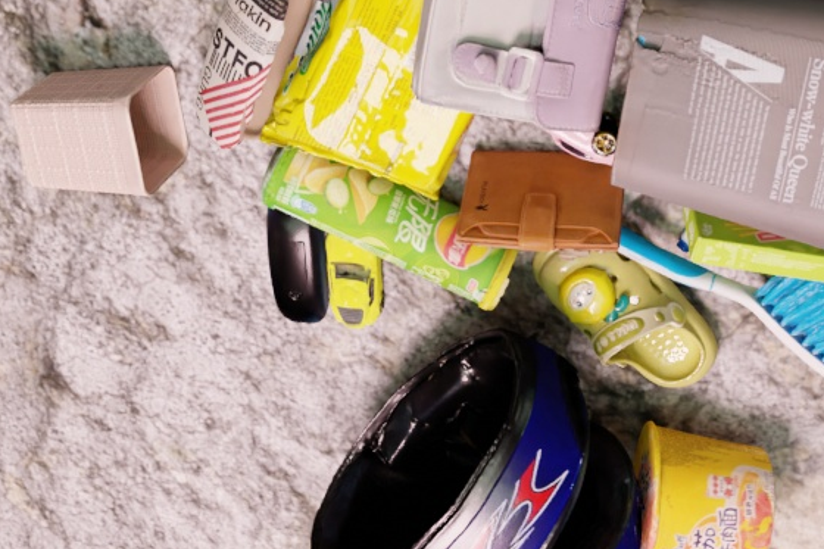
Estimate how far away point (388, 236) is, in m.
1.101
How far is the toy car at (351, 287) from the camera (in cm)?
119.0
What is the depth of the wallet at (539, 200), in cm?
109.6
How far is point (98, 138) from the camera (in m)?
1.080
